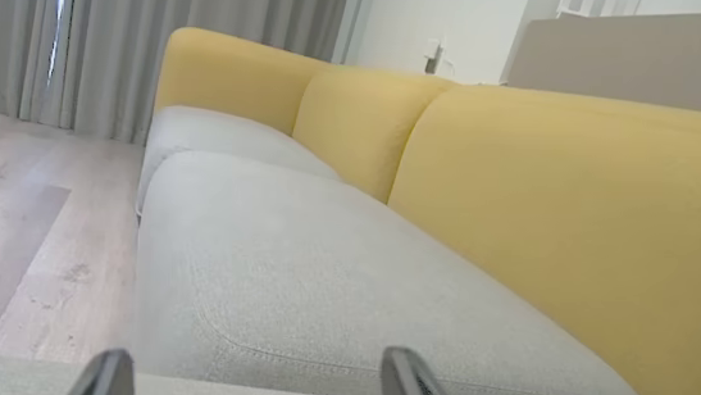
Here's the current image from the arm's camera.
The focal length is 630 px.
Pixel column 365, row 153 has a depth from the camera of 1.923 m.
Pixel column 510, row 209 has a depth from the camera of 1.207 m.
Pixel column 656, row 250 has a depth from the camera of 0.878 m.
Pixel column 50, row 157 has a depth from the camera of 2.564 m.
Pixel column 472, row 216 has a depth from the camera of 1.324 m.
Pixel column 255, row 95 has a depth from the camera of 2.785 m.
